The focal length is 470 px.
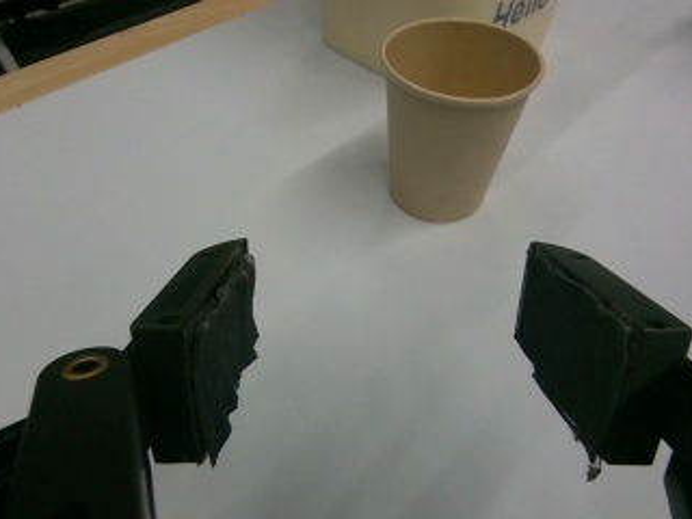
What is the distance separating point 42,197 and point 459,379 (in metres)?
0.25

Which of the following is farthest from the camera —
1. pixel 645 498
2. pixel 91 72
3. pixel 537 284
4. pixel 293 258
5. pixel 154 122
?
pixel 91 72

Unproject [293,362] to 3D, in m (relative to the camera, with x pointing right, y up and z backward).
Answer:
(-0.023, -0.045, -0.204)

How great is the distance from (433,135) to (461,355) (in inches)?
3.85

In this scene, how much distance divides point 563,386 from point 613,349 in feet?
0.06

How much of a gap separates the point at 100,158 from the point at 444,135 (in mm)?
216

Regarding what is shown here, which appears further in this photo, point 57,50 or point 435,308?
point 57,50

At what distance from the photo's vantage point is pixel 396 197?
0.26 meters

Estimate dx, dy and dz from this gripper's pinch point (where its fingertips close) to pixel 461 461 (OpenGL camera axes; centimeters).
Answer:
(3.5, -6.9, -6.4)

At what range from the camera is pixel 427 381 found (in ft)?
0.65

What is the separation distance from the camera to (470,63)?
24.6cm

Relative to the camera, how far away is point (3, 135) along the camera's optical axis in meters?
0.31

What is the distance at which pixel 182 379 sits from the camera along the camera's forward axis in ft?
0.23

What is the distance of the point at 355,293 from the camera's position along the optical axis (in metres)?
0.23

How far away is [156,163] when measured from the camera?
290 millimetres

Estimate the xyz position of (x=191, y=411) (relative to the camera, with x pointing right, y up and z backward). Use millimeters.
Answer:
(-24, -23, -72)

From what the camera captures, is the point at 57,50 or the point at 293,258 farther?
the point at 57,50

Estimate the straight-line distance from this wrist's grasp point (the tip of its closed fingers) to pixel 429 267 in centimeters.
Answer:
12.8

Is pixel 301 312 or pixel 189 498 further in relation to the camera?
pixel 301 312

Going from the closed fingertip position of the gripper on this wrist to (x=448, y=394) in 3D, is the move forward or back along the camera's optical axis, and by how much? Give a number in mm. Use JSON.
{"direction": "forward", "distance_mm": 81}

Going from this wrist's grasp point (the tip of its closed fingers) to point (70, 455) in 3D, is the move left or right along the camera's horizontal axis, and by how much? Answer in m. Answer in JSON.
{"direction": "left", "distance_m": 0.040}

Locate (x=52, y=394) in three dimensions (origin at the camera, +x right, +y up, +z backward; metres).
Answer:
(-0.039, -0.018, -0.062)

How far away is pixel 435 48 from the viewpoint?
0.798ft

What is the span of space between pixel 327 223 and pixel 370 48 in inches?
6.50

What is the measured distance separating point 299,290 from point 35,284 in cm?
13.2

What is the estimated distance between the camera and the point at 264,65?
36.5 cm

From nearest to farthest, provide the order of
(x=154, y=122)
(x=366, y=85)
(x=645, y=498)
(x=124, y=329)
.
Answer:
1. (x=645, y=498)
2. (x=124, y=329)
3. (x=154, y=122)
4. (x=366, y=85)
